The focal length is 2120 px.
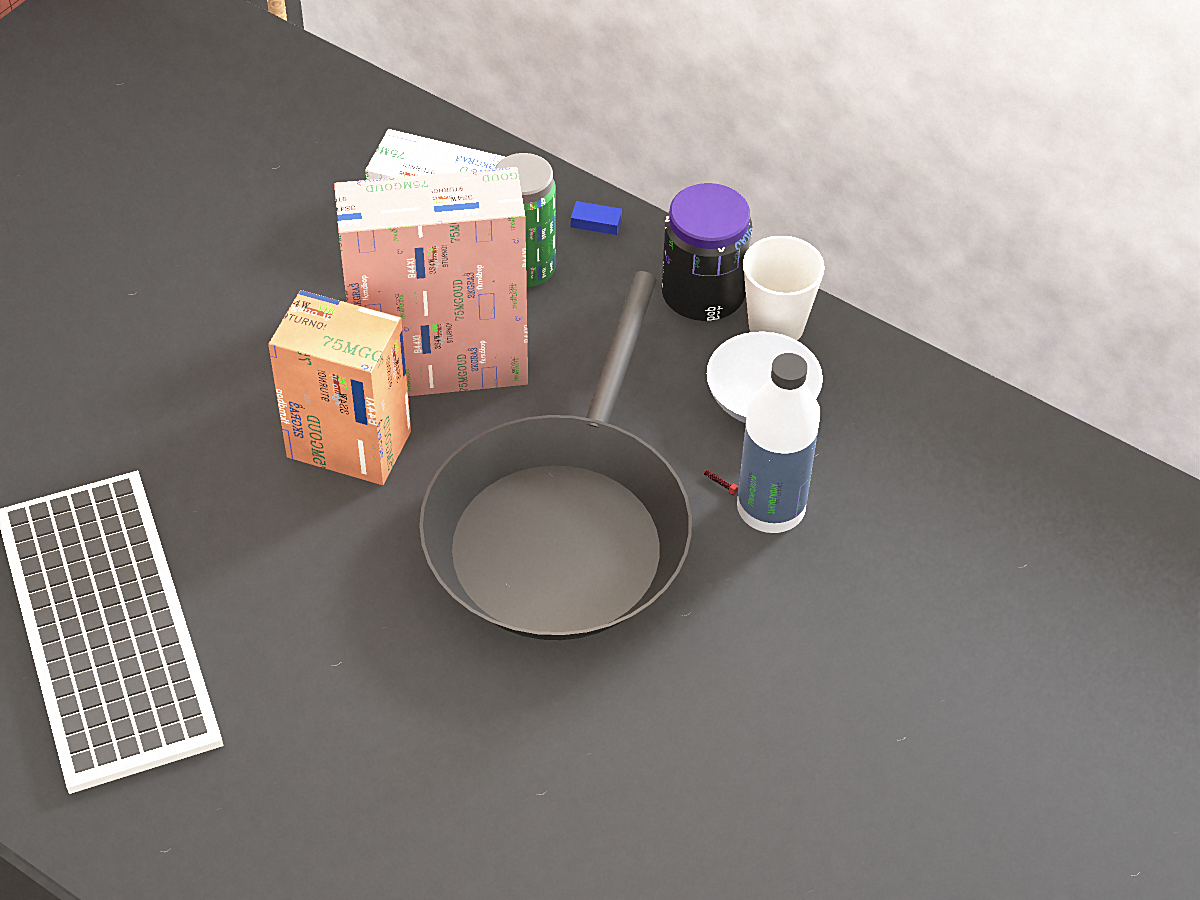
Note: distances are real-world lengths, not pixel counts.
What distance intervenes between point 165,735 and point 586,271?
2.120 feet

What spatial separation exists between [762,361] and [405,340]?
1.128ft

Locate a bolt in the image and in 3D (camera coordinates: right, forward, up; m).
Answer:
(722, 482), at (0.112, 1.940, -0.030)

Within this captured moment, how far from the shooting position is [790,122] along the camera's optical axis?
243.1cm

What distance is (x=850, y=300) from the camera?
2.577 meters

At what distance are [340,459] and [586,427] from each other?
0.226 m

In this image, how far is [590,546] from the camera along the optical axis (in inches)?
74.68

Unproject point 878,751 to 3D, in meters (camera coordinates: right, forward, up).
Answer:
(0.234, 1.776, -0.253)

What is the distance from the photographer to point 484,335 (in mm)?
1952

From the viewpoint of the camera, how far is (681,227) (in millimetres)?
1987

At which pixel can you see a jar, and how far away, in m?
(706, 251), 1.991 m

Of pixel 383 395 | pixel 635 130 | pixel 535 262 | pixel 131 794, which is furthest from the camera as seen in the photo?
pixel 635 130

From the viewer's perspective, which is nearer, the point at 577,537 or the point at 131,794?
the point at 131,794

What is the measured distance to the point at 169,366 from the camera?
6.642 ft

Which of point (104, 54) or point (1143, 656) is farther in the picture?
point (104, 54)

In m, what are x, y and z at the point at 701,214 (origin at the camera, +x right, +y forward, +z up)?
(0.096, 1.998, 0.222)

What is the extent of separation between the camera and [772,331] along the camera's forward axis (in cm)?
203.0

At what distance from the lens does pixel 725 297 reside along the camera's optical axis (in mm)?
2043

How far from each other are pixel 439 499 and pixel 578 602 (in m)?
0.157
